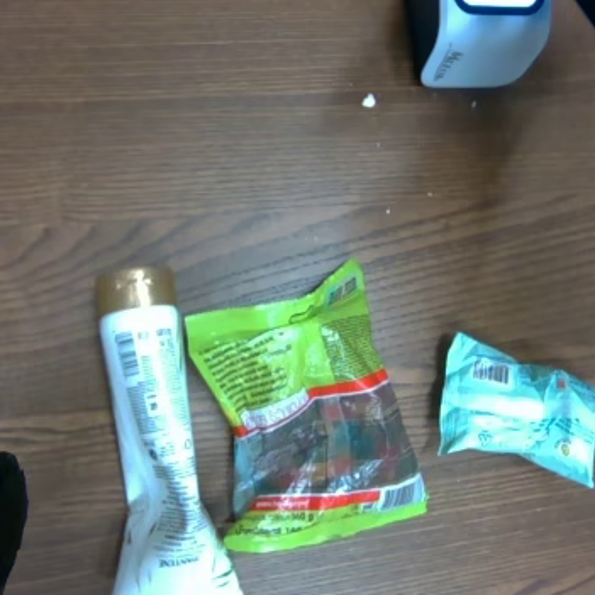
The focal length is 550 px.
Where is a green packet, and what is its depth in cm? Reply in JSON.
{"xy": [329, 483], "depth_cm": 34.1}
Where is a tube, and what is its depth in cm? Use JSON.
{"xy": [175, 560], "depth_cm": 30.4}
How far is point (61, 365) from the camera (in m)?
0.35
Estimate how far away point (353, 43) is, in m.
0.43
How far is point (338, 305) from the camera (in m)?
0.37
